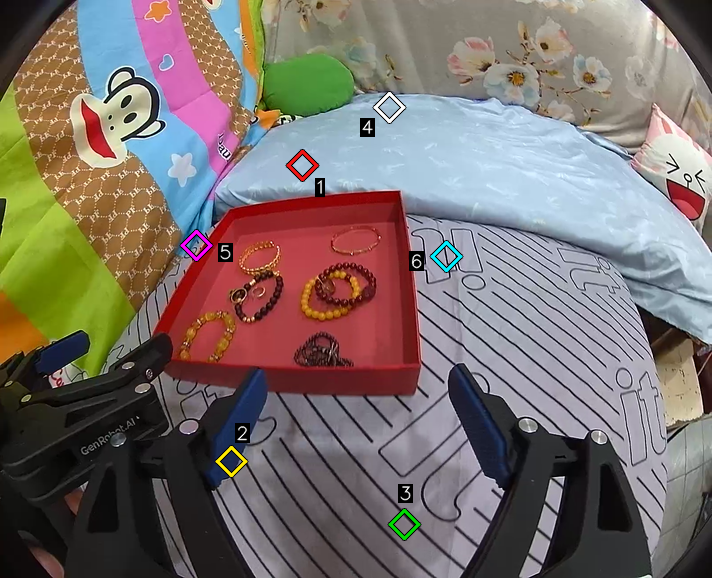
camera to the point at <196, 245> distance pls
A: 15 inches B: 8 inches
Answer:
A
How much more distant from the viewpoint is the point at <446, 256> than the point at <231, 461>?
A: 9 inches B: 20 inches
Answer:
A
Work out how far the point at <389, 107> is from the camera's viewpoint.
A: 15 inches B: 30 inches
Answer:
B
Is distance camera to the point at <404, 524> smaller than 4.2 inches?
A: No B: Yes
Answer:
A
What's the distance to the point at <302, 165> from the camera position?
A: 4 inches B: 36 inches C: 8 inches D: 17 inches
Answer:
D
